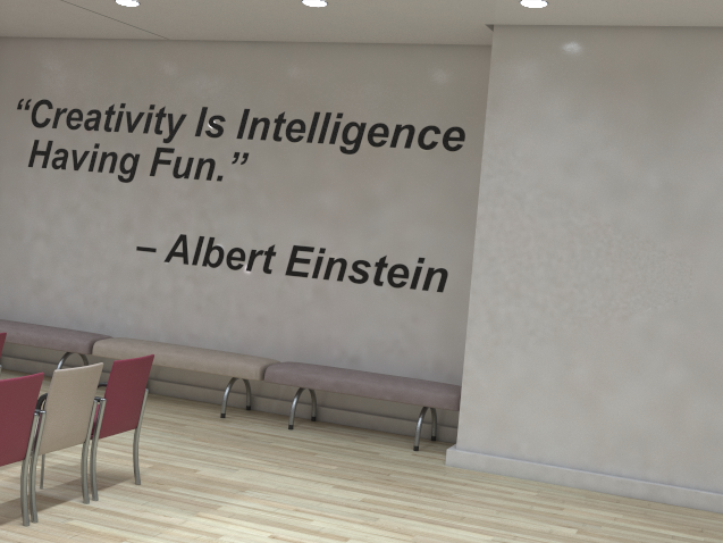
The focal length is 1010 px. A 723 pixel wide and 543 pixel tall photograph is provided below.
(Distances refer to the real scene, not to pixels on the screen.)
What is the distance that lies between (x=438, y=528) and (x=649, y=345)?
7.51ft

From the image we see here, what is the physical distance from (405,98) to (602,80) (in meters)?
2.06

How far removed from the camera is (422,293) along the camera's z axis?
356 inches

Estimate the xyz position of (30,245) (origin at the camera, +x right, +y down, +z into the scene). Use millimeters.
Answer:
(-3496, -270, 10657)

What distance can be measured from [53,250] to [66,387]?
496 cm

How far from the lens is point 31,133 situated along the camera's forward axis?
1062 cm

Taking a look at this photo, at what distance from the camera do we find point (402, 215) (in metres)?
9.11

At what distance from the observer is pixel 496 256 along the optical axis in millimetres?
7924

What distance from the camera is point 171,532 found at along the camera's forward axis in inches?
231

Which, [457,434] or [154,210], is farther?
[154,210]

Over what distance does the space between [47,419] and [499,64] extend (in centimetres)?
433

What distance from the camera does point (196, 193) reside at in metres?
9.90

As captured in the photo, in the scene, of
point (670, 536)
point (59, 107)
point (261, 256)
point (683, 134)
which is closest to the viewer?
point (670, 536)

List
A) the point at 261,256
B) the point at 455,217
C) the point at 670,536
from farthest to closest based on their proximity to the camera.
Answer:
1. the point at 261,256
2. the point at 455,217
3. the point at 670,536

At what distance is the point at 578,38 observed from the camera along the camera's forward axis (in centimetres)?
766

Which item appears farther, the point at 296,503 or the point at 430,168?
the point at 430,168

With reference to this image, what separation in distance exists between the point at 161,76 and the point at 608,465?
5.68m

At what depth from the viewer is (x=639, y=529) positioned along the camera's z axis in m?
6.69

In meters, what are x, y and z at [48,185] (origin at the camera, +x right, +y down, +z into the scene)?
(-3.27, -0.90, 10.55)

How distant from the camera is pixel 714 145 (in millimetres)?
7307

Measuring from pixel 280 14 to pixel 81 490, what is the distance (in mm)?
4028

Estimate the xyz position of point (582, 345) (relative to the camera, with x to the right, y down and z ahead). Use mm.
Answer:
(1693, 568, 7686)

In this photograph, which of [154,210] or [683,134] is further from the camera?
[154,210]
